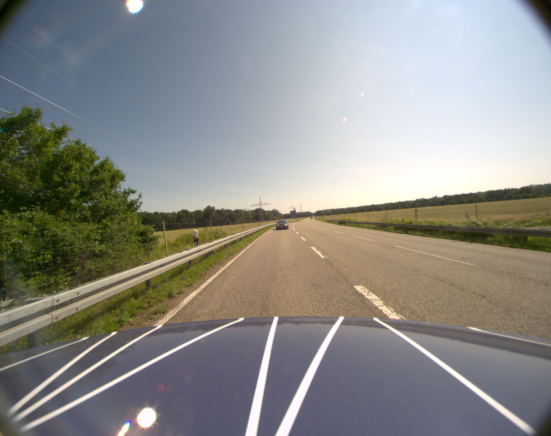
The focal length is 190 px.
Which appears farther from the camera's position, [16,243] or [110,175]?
[110,175]

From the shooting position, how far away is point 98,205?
702 cm

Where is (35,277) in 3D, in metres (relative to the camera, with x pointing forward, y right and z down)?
(4.90, -6.10, 1.44)

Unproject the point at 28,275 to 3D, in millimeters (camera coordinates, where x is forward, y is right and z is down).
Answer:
(4507, -5776, 1278)

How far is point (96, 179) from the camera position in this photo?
798 cm

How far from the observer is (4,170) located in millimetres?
5138

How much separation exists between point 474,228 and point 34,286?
17.7 m

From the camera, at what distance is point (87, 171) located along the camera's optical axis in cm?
710

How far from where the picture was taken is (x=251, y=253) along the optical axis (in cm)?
941

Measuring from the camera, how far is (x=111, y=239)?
6.66 m

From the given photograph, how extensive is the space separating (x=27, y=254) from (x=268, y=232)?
1923 cm

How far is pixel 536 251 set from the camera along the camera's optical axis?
767cm

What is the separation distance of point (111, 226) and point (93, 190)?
1.42 meters

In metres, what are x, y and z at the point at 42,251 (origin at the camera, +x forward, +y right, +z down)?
(4.88, -5.91, 0.78)

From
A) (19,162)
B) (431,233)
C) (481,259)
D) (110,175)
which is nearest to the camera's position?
(19,162)

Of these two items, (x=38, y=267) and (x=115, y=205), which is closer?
(x=38, y=267)

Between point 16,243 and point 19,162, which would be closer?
point 16,243

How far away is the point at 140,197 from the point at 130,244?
2.17 metres

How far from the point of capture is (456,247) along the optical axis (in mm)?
9668

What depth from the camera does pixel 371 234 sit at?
1729cm

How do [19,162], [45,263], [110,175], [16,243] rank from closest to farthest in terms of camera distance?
[16,243] < [45,263] < [19,162] < [110,175]

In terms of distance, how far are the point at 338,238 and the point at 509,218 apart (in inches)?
778

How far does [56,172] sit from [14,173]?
2.46 feet
